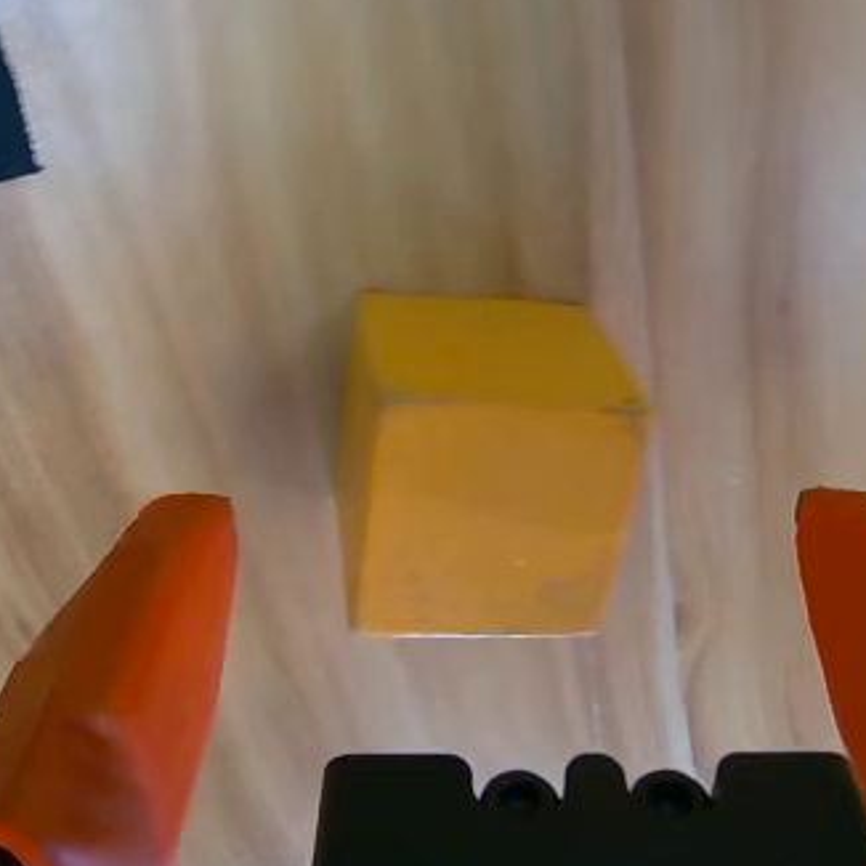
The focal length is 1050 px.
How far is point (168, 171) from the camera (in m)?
0.15
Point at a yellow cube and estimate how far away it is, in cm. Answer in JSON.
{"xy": [498, 415], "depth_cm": 14.0}
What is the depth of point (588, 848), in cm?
7.4
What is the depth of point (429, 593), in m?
0.15
